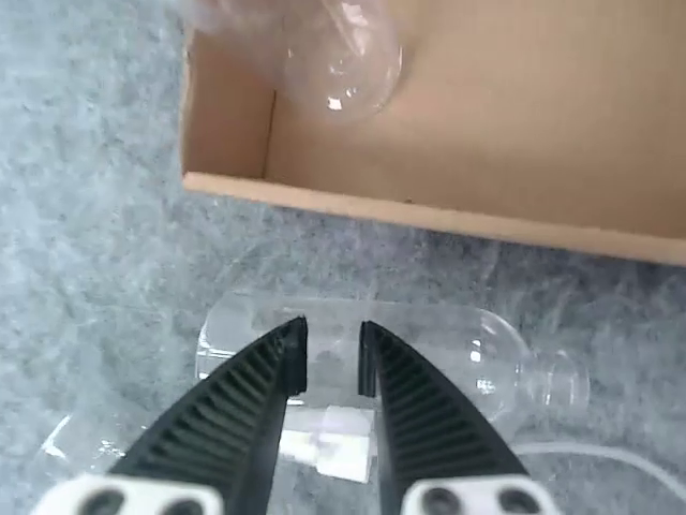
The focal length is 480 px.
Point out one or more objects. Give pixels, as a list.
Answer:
- clear bottles (450, 343)

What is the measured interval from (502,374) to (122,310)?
148 mm

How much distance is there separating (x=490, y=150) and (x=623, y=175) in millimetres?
42

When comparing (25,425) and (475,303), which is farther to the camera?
(25,425)

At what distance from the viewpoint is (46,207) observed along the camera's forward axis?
0.20m

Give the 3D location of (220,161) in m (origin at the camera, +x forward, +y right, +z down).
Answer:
(0.148, -0.041, -0.030)

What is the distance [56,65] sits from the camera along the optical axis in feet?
0.67

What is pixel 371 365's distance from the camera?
12.3cm

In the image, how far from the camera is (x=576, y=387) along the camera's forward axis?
16.0 cm

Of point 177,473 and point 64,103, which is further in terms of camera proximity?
point 64,103

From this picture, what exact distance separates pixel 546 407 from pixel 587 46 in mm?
120

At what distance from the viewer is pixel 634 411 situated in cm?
15.6

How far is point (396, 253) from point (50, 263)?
0.14 meters

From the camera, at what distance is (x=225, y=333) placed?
0.610 feet

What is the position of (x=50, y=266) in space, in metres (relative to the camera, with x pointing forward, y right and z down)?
(0.203, -0.127, 0.003)

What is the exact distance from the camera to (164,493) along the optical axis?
7.0 centimetres

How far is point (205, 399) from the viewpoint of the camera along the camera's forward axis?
9.3cm
